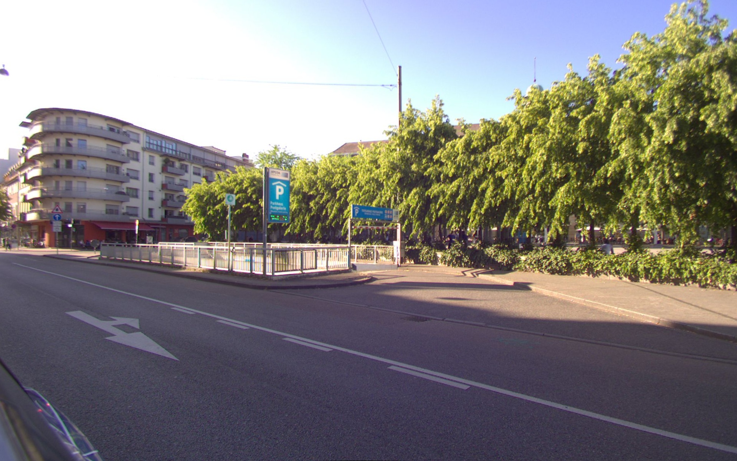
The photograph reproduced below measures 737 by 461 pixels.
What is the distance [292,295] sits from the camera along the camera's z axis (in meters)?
11.1

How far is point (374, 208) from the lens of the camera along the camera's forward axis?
71.5ft

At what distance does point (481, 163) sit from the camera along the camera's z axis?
1629 centimetres

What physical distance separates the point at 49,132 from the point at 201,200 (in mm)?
31599

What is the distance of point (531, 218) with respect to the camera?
589 inches

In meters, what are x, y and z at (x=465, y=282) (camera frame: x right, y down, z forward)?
(3.59, 1.80, 13.44)

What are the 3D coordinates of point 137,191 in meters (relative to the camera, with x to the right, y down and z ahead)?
(-35.32, -5.66, 60.01)

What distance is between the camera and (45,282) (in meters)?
13.3

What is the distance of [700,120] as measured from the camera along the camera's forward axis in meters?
10.6

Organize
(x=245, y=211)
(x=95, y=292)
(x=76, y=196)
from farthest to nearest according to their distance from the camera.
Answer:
(x=76, y=196) → (x=245, y=211) → (x=95, y=292)

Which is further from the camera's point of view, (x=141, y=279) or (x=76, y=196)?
(x=76, y=196)

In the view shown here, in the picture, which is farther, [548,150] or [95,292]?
[548,150]

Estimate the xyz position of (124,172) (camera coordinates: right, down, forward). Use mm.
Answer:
(-35728, -8214, 57435)

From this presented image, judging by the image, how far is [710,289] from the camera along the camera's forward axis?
10.5 meters

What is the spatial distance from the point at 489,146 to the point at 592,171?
479 centimetres

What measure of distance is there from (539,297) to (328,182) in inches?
774

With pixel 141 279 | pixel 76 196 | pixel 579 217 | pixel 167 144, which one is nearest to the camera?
pixel 141 279

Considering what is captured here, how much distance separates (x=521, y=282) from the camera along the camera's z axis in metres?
12.1

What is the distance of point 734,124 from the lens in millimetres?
9661

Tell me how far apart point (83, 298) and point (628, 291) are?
47.0ft

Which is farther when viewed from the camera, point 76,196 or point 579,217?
point 76,196

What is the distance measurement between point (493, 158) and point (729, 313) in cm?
960

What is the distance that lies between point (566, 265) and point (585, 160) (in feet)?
12.1
